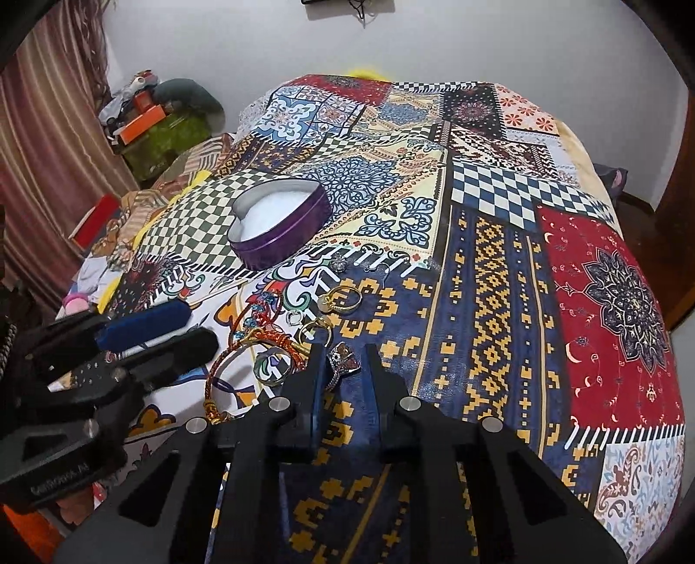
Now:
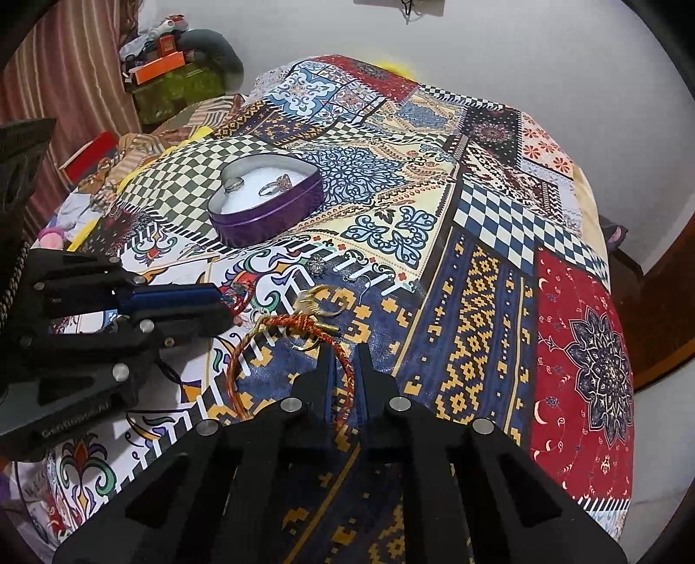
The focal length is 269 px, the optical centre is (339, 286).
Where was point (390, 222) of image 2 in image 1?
[395, 215]
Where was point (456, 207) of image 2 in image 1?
[451, 187]
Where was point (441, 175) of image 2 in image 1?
[431, 163]
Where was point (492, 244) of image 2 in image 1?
[492, 212]
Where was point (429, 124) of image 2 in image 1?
[411, 119]
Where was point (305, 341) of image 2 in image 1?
[341, 327]
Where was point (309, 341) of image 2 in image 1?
[345, 326]
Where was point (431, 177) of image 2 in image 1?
[423, 167]
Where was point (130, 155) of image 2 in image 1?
[136, 212]
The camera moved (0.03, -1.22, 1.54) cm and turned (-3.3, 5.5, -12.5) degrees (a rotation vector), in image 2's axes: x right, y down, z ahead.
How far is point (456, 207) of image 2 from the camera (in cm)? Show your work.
In image 1: (451, 187)
Lens distortion: too large to triangulate
Estimated depth ~ 18.5 cm
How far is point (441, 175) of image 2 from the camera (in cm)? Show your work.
In image 1: (431, 163)
Lens distortion: too large to triangulate
Estimated depth ~ 21.3 cm
